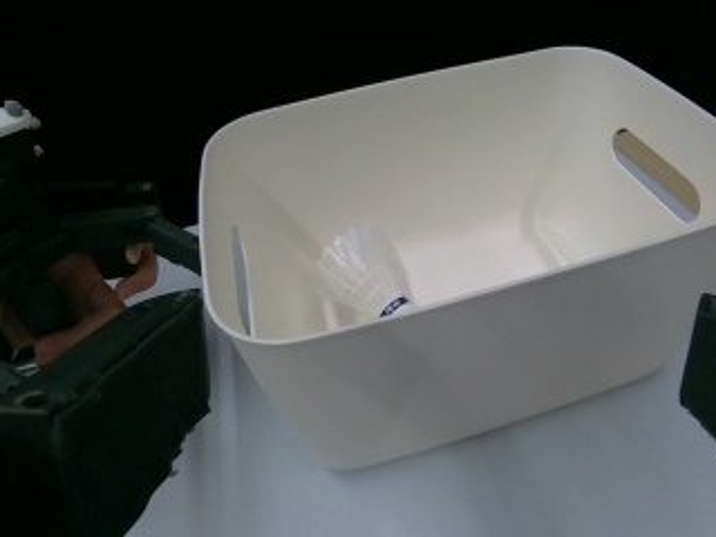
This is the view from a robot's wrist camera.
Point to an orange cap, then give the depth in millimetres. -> Not visible.
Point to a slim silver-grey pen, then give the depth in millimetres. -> No slim silver-grey pen visible.
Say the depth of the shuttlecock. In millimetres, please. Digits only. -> 347
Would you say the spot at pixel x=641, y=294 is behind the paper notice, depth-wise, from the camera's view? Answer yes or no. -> No paper notice in this image.
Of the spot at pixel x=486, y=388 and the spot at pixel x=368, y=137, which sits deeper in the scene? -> spot at pixel x=368, y=137
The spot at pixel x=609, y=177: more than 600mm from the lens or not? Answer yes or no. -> No.
